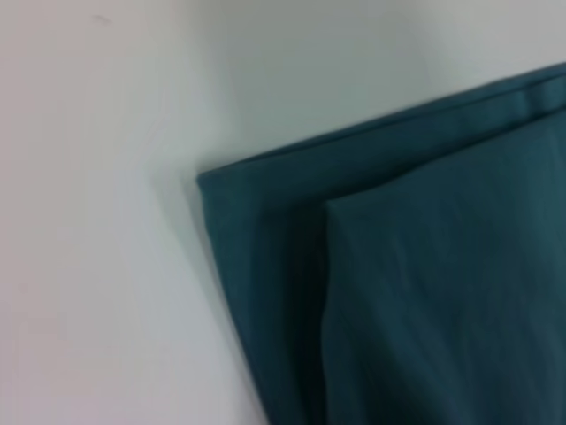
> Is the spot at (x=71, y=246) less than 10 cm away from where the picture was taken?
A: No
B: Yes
A
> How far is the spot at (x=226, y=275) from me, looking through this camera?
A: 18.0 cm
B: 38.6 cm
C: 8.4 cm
A
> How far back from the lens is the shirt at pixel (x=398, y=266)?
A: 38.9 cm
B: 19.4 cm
B
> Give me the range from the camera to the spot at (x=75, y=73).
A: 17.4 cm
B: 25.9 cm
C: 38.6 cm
A
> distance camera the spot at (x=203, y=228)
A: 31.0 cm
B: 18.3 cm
B
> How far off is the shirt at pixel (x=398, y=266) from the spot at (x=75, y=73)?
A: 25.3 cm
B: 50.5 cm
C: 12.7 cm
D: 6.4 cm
C
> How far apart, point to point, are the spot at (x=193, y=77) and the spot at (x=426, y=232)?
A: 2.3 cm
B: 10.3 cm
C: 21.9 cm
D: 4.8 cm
B
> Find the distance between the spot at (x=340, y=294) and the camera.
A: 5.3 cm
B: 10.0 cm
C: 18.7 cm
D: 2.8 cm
C
